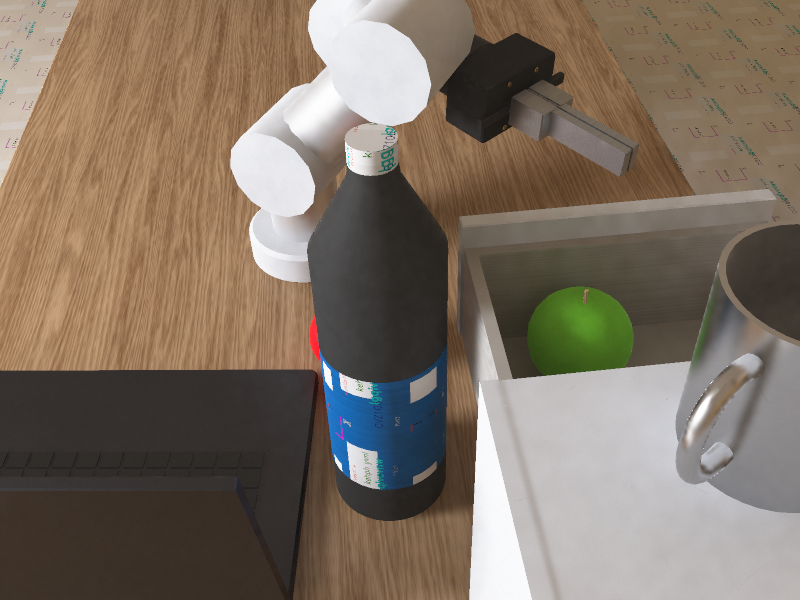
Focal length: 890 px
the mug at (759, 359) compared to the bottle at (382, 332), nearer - The mug
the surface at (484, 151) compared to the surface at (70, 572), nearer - The surface at (70, 572)
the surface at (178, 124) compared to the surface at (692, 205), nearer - The surface at (692, 205)
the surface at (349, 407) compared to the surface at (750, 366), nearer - The surface at (750, 366)
